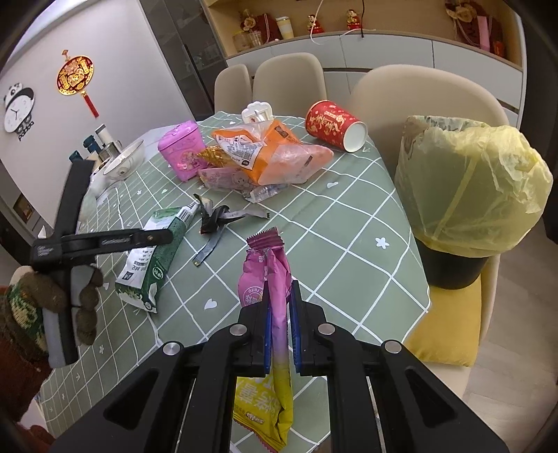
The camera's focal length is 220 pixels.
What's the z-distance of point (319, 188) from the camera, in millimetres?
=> Approximately 266 mm.
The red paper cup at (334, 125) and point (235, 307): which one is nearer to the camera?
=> Point (235, 307).
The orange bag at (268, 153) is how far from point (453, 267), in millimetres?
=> Approximately 340 mm.
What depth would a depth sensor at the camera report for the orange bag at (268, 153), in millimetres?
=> Approximately 223 mm.
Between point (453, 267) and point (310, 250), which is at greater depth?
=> Point (453, 267).
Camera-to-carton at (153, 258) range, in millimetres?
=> Approximately 223 mm.
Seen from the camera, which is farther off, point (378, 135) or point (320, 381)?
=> Point (378, 135).
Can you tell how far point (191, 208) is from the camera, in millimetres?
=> Approximately 304 mm.
